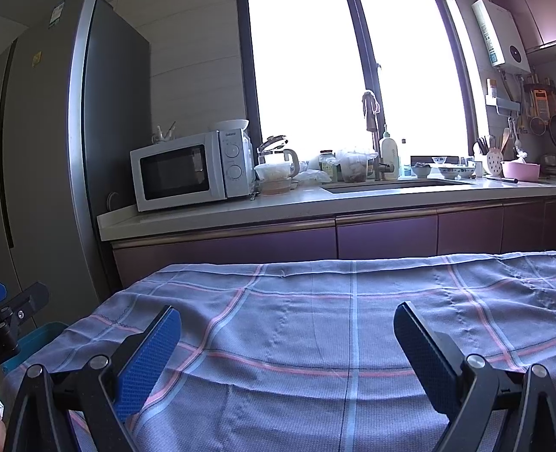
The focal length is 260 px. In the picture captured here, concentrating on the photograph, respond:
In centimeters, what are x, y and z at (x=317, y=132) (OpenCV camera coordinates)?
(20.5, -49.1, 131.1)

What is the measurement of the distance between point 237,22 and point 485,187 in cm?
137.5

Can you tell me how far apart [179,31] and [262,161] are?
89.7 cm

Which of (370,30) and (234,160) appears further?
(370,30)

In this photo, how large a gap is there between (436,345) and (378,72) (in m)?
1.547

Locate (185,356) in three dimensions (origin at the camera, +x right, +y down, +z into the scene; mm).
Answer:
(-104, 143, 253)

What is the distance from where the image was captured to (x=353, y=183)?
1152 millimetres

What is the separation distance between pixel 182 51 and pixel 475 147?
5.745 ft

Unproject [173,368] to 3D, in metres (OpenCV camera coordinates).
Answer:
(-0.110, 0.147, 0.230)

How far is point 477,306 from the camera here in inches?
9.75

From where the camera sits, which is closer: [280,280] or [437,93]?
[280,280]

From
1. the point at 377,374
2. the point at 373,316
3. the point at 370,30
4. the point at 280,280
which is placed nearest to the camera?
the point at 377,374

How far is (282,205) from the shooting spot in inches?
28.00

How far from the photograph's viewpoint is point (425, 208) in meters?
0.706

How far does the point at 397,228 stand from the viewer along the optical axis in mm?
709

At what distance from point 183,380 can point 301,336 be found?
5.42 inches

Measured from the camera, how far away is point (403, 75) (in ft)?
4.040

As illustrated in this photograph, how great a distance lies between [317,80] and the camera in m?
1.253

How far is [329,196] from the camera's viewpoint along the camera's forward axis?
0.760m

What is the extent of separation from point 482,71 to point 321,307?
1.744 m

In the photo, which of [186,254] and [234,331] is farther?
[186,254]

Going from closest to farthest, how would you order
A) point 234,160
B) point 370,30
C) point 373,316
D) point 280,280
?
1. point 373,316
2. point 280,280
3. point 234,160
4. point 370,30

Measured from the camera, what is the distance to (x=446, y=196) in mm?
694
